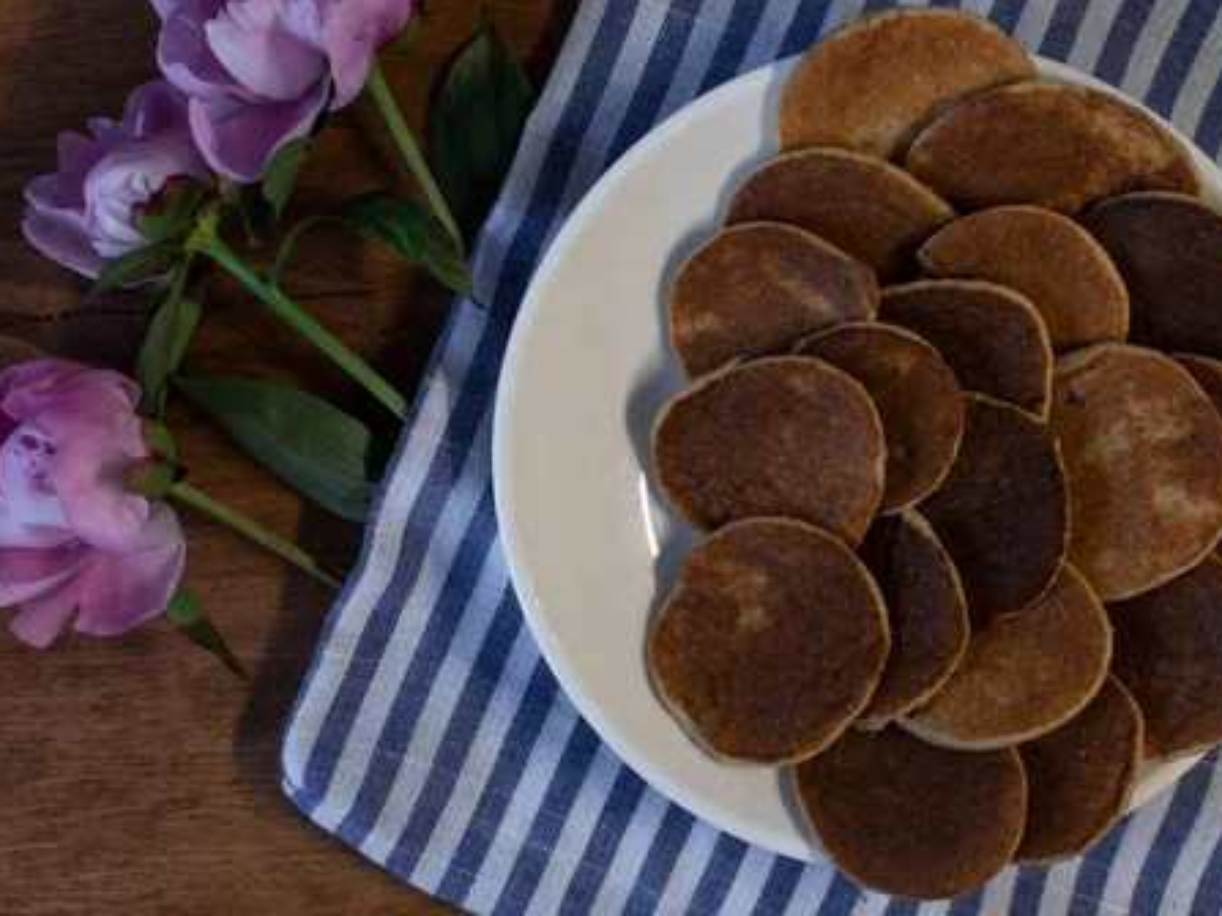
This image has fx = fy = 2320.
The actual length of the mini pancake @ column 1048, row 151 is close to ninety millimetres.
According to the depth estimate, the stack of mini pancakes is seven hundred thirty-one millimetres from the camera.
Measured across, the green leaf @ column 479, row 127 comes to twenty-nine millimetres.
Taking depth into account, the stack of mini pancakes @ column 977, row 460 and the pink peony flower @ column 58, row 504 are two hundred eighty-eight millimetres apart.
